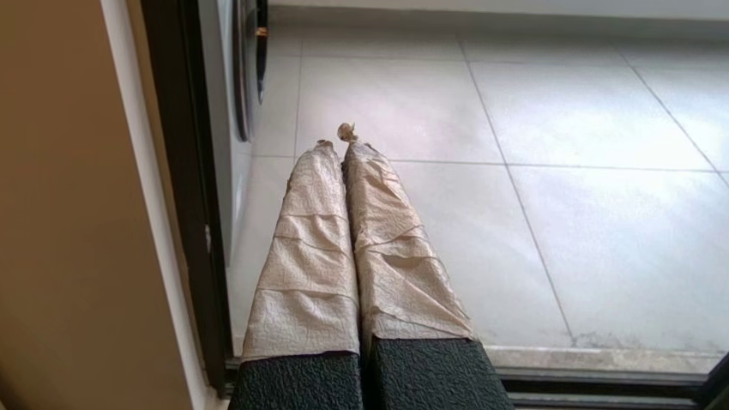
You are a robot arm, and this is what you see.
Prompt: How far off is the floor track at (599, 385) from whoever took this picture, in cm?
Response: approx. 107.6 cm

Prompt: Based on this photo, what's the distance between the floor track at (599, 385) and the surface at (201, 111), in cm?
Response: approx. 88.4 cm

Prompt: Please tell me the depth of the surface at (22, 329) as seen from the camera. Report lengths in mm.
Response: approx. 663 mm

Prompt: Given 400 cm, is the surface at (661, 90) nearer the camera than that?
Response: yes

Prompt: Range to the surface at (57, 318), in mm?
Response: approx. 654 mm

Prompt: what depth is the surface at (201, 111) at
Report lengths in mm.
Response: approx. 582 mm

